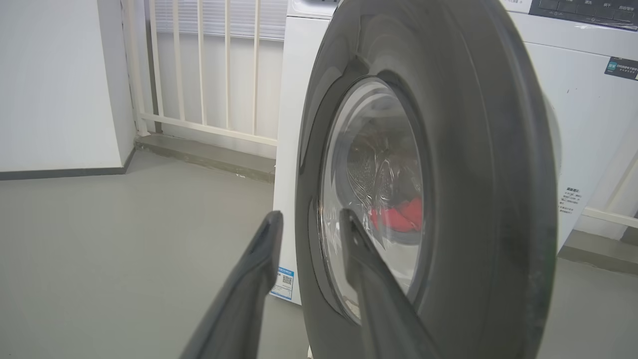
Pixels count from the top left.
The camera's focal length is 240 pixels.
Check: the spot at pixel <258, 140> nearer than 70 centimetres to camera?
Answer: no
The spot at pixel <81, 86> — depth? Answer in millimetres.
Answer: 1149 millimetres
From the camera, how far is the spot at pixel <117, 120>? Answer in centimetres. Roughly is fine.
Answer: 134 centimetres
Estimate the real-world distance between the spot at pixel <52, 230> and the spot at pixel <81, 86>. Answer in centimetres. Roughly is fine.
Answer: 74 centimetres
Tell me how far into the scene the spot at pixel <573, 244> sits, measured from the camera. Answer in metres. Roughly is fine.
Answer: 1.13 metres
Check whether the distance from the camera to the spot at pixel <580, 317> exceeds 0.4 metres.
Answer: yes
